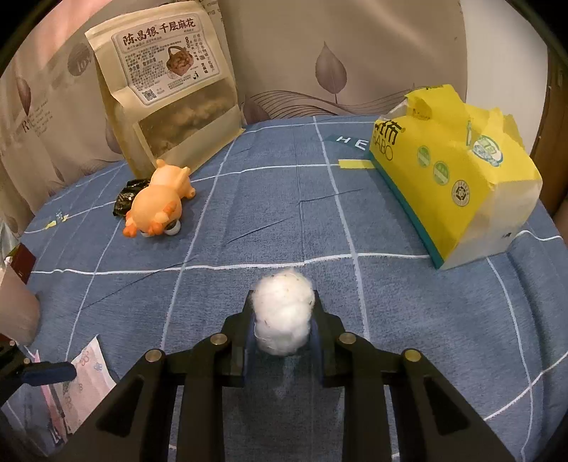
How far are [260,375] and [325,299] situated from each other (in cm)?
5.8

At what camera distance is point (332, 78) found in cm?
27.6

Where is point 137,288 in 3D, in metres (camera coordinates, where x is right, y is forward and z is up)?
(-0.117, 0.145, -0.038)

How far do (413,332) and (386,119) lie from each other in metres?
0.185

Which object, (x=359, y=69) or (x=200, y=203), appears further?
(x=359, y=69)

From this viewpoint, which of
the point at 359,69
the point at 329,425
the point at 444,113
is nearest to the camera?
the point at 329,425

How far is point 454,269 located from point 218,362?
159 millimetres

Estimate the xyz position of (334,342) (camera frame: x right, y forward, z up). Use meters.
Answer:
(0.020, 0.077, -0.039)

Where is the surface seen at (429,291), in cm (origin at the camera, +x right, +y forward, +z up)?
(9.5, 11.6, -3.3)

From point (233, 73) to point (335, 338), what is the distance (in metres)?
0.351

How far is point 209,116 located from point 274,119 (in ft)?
0.404

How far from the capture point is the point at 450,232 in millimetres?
108

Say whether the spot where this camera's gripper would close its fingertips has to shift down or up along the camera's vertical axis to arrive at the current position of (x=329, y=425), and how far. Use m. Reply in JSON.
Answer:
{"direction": "down", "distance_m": 0.054}

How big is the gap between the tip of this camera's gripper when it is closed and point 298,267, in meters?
0.025

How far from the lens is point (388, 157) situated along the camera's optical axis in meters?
0.173

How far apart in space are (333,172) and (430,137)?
0.107m

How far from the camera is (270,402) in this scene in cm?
8.9

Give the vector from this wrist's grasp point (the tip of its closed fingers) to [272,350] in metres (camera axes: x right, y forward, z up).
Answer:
(-0.006, -0.037, -0.014)

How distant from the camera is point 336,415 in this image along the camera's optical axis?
0.080 m

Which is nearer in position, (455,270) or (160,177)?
(455,270)

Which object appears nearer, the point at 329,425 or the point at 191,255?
the point at 329,425

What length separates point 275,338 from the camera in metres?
0.088

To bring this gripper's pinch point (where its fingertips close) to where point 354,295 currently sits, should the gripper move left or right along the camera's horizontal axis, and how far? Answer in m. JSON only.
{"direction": "right", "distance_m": 0.042}

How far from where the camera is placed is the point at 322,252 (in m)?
0.146

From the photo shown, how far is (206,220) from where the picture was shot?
0.184 metres

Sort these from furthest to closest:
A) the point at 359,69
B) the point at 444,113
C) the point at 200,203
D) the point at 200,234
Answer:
the point at 359,69 > the point at 200,203 > the point at 200,234 > the point at 444,113

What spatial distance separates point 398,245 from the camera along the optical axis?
14.3 cm
